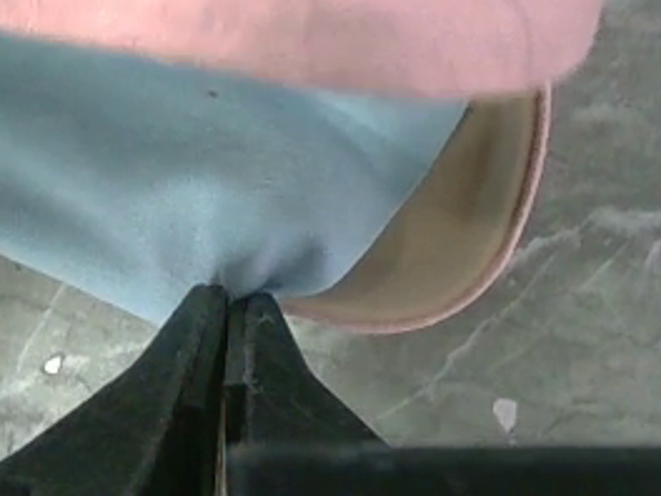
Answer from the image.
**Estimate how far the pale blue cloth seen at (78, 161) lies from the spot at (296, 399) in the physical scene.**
roughly 8 cm

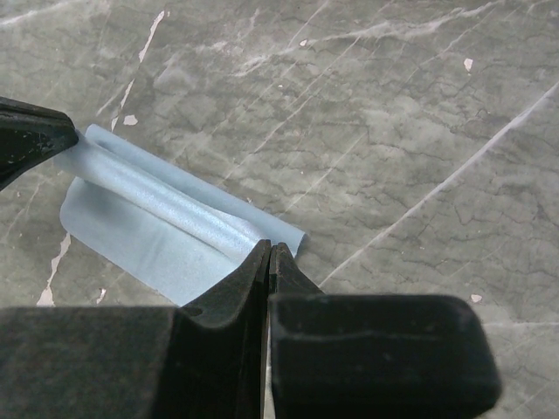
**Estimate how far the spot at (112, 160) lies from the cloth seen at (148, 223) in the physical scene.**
roughly 4 cm

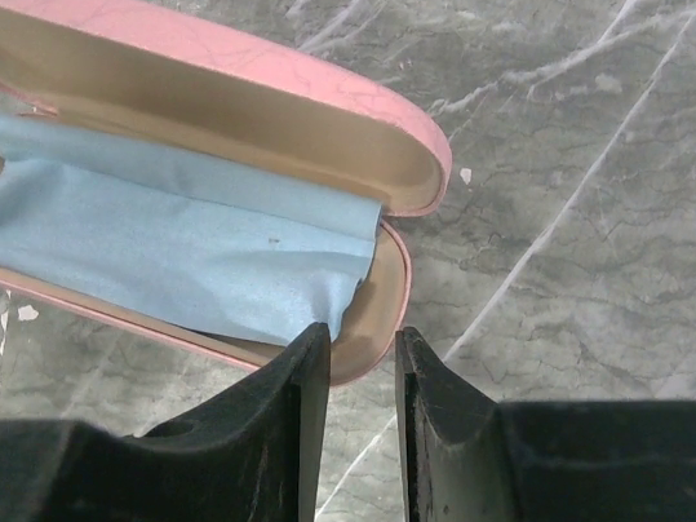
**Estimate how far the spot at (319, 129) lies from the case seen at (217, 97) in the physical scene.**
roughly 3 cm

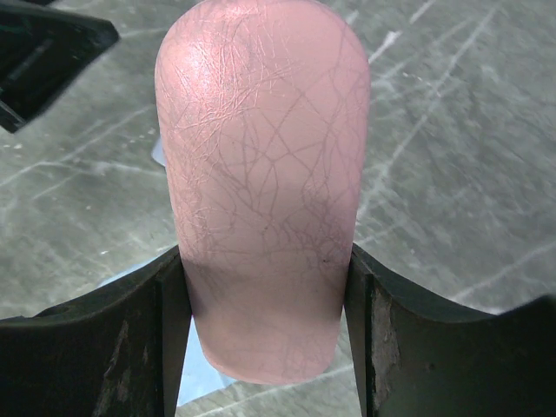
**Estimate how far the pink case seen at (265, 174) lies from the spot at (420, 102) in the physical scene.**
roughly 25 cm

